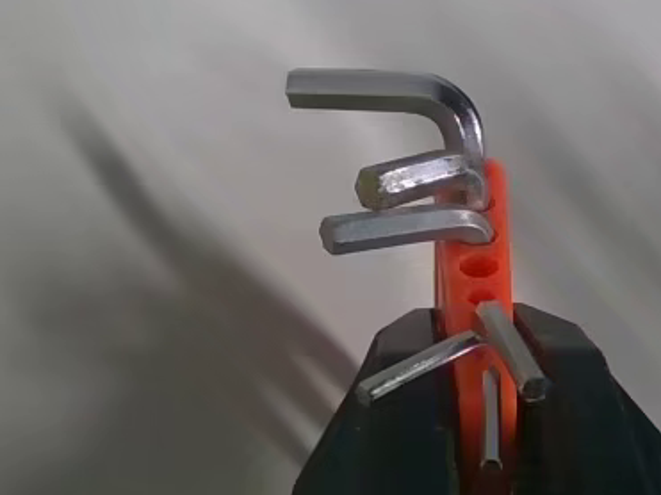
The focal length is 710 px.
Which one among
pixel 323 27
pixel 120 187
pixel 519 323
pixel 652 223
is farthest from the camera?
pixel 652 223

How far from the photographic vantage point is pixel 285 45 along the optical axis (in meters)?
0.150

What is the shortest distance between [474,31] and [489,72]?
15mm

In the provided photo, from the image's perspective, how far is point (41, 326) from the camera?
0.315 ft

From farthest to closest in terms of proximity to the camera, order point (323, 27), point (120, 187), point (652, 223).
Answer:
point (652, 223) → point (323, 27) → point (120, 187)

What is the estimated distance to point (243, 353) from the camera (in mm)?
110

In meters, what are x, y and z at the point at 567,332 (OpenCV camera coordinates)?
(0.028, 0.010, 0.082)

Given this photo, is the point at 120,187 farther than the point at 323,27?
No

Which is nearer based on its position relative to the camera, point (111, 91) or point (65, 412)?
point (65, 412)

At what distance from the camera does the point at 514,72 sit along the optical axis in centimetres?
20.8

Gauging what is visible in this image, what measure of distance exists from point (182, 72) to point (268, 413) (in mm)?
62

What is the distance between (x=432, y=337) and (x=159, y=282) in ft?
0.146

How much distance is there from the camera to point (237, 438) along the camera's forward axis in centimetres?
10.3

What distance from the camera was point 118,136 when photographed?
4.50 inches

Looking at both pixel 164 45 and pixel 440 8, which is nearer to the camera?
pixel 164 45

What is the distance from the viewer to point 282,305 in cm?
11.9

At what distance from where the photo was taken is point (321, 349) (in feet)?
0.392

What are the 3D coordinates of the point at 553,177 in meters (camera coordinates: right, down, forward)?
(0.062, -0.019, 0.191)

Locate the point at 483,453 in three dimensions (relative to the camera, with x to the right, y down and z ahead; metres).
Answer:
(0.016, 0.022, 0.073)

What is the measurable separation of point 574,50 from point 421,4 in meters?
0.081

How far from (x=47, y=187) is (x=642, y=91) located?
0.237 m

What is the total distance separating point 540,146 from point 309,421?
119mm

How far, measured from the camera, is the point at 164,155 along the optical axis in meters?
0.118
